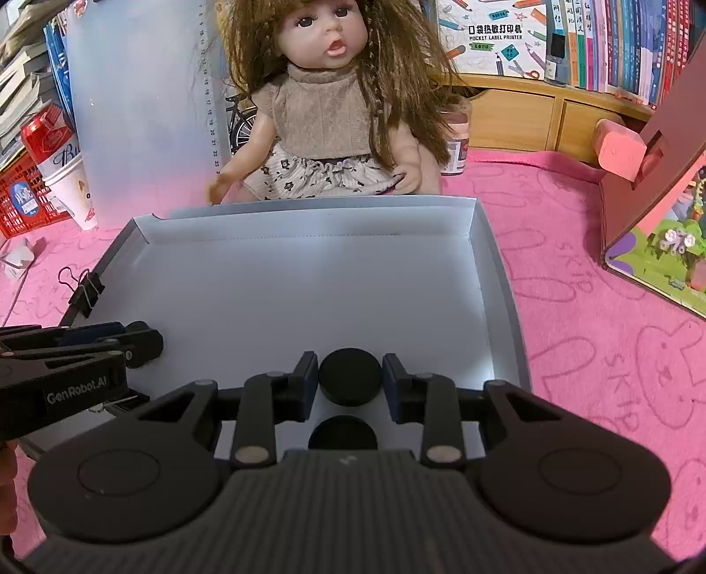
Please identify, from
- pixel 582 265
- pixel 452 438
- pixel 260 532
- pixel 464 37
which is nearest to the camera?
pixel 260 532

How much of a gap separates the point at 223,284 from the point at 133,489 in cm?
19.9

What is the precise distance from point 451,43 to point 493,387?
0.317 m

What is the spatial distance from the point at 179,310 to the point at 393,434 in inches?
6.65

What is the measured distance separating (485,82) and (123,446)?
369mm

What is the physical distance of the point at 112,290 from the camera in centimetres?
23.2

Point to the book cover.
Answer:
[493, 39]

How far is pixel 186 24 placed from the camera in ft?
0.695

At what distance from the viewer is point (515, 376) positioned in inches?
5.40

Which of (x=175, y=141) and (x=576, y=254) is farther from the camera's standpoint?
(x=175, y=141)

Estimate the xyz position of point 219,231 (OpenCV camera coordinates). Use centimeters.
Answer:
(-10.7, -4.1, 25.6)

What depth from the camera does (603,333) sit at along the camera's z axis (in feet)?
0.557

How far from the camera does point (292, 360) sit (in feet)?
0.607

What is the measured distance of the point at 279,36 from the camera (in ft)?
0.610

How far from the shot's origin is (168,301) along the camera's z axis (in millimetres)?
223

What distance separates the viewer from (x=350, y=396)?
16.3 cm

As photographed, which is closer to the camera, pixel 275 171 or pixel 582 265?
pixel 582 265

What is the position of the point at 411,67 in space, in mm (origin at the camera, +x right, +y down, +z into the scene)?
(49, -168, 217)
